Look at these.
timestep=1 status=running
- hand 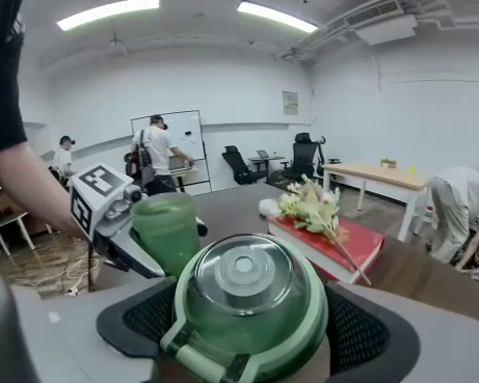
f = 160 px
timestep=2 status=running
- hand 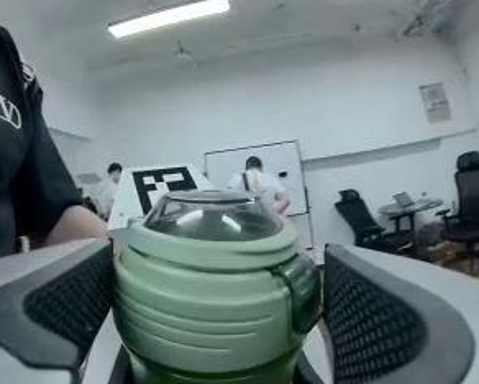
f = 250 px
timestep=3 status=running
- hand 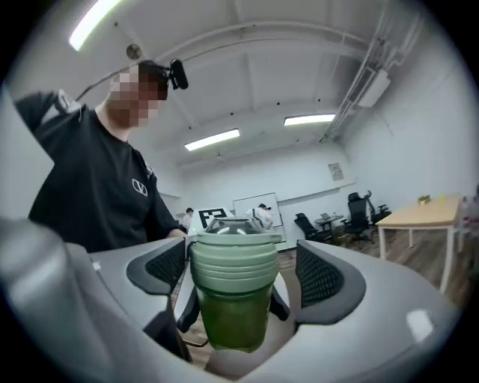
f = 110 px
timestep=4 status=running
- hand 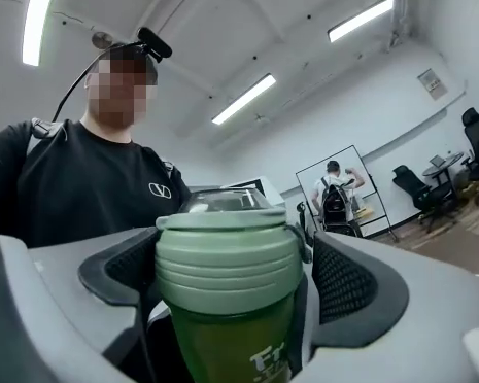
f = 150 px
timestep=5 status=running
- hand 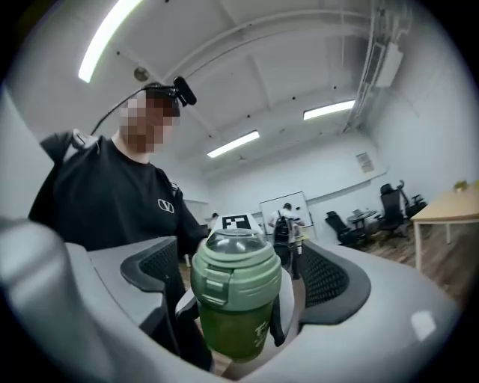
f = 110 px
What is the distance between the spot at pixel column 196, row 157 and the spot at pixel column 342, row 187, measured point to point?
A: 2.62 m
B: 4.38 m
B
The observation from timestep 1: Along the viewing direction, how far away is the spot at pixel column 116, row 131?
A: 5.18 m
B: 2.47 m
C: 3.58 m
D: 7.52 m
B
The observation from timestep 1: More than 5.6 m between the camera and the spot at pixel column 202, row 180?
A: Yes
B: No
B
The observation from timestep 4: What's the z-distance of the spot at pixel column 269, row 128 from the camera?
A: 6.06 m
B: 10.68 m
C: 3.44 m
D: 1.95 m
C
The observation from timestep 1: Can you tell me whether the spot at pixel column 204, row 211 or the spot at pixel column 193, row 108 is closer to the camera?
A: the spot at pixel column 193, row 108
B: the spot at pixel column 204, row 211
B
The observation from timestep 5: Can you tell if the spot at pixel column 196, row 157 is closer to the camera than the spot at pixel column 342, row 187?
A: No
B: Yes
A
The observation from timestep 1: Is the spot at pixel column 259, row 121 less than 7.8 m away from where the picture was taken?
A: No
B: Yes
B
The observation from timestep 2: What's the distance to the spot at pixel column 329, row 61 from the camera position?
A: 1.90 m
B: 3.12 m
B
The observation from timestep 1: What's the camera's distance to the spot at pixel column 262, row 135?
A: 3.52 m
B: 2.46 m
A
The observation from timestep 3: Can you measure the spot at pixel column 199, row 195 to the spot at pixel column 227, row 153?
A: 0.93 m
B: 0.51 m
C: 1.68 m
C
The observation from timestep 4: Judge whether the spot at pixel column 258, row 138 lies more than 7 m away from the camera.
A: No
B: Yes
A
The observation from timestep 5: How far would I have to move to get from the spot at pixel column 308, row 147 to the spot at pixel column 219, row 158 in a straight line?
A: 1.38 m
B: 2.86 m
B
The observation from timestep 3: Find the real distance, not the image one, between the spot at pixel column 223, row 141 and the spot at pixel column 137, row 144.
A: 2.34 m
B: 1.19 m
A
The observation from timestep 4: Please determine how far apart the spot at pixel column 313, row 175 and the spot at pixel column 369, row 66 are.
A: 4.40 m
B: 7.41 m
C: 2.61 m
C
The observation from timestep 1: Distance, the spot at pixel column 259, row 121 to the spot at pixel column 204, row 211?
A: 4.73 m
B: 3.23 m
B
